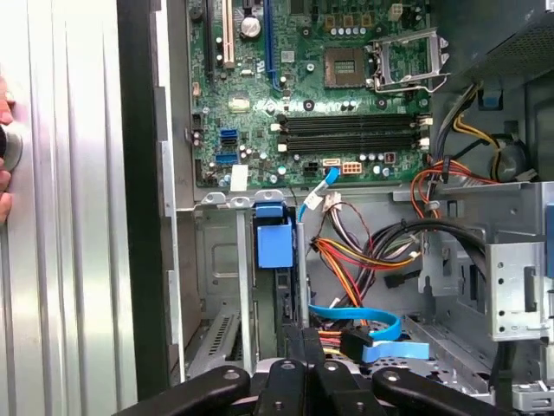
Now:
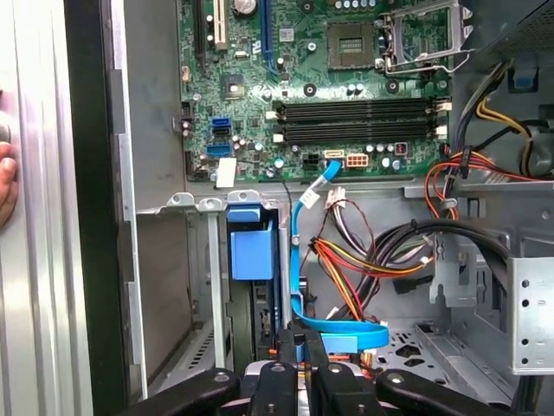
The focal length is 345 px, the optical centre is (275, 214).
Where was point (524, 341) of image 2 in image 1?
[501, 313]
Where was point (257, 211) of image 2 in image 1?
[281, 207]
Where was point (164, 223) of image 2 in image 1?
[181, 224]
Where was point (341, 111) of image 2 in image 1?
[337, 124]
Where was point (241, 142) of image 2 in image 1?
[248, 151]
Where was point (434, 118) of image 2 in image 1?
[417, 131]
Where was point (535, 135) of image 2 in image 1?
[502, 146]
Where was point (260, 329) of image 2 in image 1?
[282, 311]
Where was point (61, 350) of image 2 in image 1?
[68, 351]
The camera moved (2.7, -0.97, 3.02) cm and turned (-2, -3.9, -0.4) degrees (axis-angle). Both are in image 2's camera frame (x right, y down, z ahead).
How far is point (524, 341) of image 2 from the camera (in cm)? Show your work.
Match in image 1: (501, 313)
Lens distortion: small
With the camera's turn undone = (501, 313) rotated by (2, 3.9, 0.4) degrees = (533, 306)
Shift in y = 306 - 341 = -35 px
Pixels from centre = 306 - 214 = 92 px
Depth = (focal length × move down - pixels from centre × move ahead) / shift = (345 × (-0.97) - 92 × 3.02) / (-35) = (-334.65 - 277.84) / (-35) = -612.49 / (-35) = 17.5 cm
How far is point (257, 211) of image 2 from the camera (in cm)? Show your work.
Match in image 1: (281, 207)
Lens distortion: small
With the camera's turn undone = (281, 207) rotated by (2, 3.9, 0.4) degrees = (305, 195)
Shift in x = 305 - 257 = 48 px
Pixels from centre = 305 - 275 = 30 px
Depth = (focal length × move right - pixels from centre × move ahead) / shift = (345 × 2.7 - 30 × 3.02) / 48 = (931.5 - 90.6) / 48 = 840.9 / 48 = 17.5 cm
